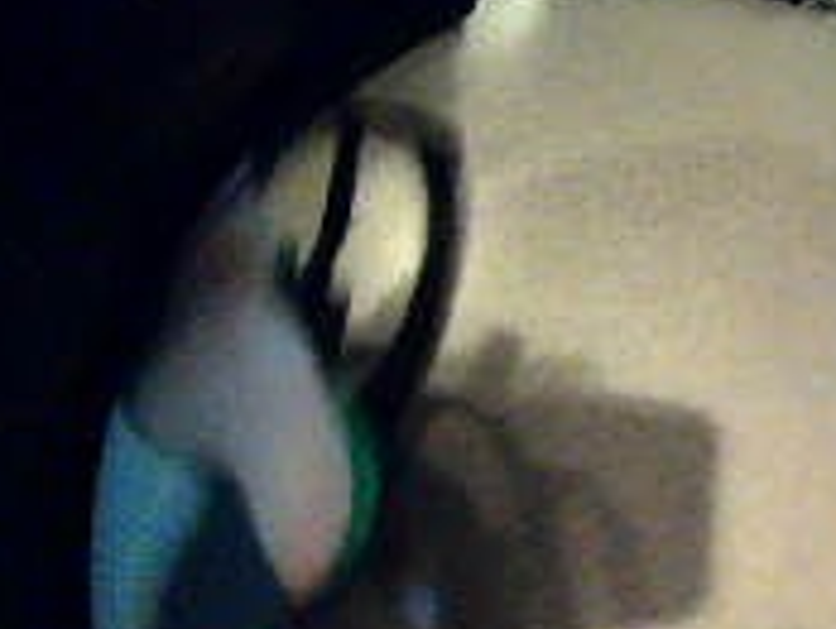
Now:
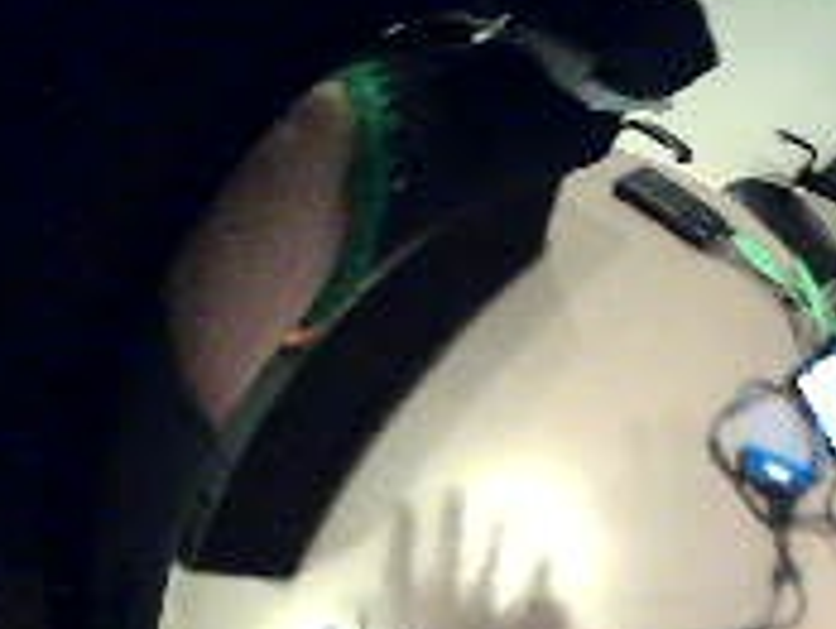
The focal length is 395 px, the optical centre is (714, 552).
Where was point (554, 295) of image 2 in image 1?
out of view
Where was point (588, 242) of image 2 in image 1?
out of view
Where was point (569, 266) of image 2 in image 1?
out of view
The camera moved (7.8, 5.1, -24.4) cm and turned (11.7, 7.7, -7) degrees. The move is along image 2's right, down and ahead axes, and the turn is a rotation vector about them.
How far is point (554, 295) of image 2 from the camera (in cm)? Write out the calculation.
Same point in image 1: out of view, so can't triangulate
Depth ≈ 29.6 cm
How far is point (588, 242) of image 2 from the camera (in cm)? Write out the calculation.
Same point in image 1: out of view, so can't triangulate
Depth ≈ 31.2 cm
